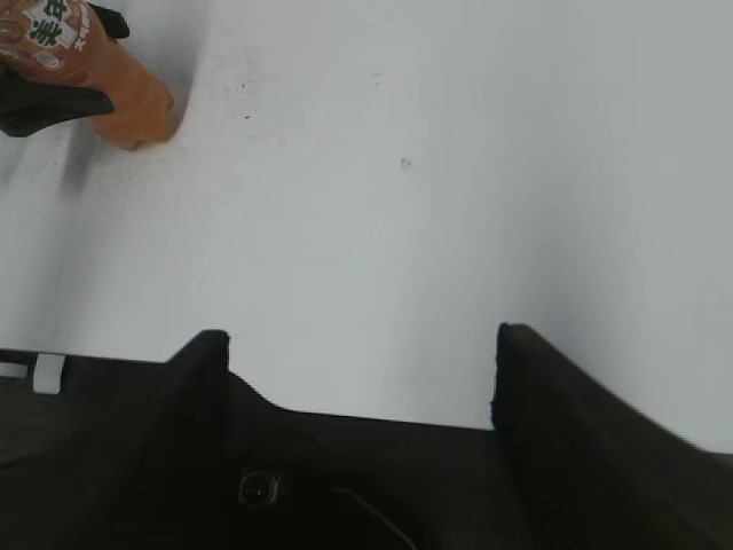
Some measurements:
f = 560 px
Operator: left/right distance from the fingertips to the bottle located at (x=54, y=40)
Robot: About 16.7 centimeters left, I think.
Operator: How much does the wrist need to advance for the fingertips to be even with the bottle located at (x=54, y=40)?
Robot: The bottle located at (x=54, y=40) is 24.0 centimeters ahead.
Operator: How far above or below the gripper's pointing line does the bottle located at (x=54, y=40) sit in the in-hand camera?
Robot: Move 5.1 centimeters up.
